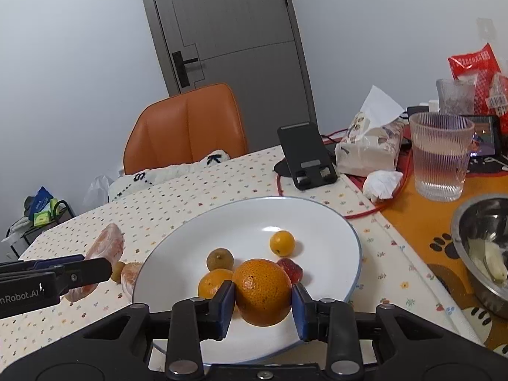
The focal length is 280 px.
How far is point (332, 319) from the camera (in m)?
0.084
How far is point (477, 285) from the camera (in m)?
0.167
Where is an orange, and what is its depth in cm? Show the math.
Position in the image: (264, 287)
Edge pixels: (258, 258), (268, 325)
Span in the image = √((268 − 258)² + (325 − 258)²) = 68 px
True span ≈ 3.5 cm
Distance = focal length × true span / span in the image = 280 × 3.5 / 68 = 14.4 cm
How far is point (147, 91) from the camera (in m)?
1.471
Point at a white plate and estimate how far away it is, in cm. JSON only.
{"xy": [327, 252], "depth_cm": 24.7}
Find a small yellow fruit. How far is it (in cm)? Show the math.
Position in the image: (282, 243)
Edge pixels: (273, 252), (292, 234)
Span in the image = √((292 − 273)² + (252 − 234)²) = 26 px
True span ≈ 2.5 cm
Distance = focal length × true span / span in the image = 280 × 2.5 / 26 = 26.9 cm
